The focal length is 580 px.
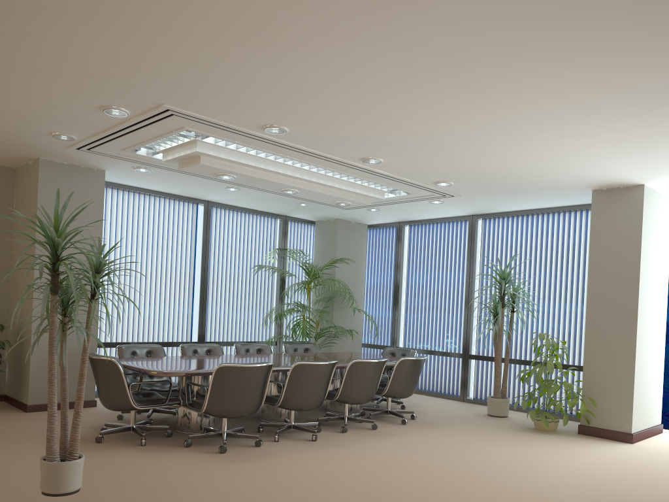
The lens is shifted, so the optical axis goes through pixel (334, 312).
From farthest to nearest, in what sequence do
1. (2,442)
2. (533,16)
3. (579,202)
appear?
(579,202) → (2,442) → (533,16)

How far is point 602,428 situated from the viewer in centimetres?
700

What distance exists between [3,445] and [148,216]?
4310 mm

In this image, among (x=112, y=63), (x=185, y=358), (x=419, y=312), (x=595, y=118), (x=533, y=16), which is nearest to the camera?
(x=533, y=16)

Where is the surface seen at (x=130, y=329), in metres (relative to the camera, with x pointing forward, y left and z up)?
(8.53, 3.01, -0.25)

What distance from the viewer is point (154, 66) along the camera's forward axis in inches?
159

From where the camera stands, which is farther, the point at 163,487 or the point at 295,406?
the point at 295,406

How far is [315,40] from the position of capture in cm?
352

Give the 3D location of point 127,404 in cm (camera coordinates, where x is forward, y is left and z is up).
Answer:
(551, 199, -88)

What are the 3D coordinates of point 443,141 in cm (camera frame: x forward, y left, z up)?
(545, -103, 162)

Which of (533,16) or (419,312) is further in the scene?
(419,312)

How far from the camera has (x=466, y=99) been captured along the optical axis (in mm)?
4356

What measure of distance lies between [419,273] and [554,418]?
12.4 feet

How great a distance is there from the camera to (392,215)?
9759 millimetres

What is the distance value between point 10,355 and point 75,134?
3.25 metres

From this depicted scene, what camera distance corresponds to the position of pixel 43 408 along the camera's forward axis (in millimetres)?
6972

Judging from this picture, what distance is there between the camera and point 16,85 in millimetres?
4522

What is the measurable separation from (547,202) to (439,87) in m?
4.52

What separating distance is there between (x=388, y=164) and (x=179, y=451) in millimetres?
3731

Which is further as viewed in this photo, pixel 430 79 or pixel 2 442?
pixel 2 442

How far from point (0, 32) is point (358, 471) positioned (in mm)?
4155

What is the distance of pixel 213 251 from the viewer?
9.47m

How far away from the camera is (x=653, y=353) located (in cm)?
720
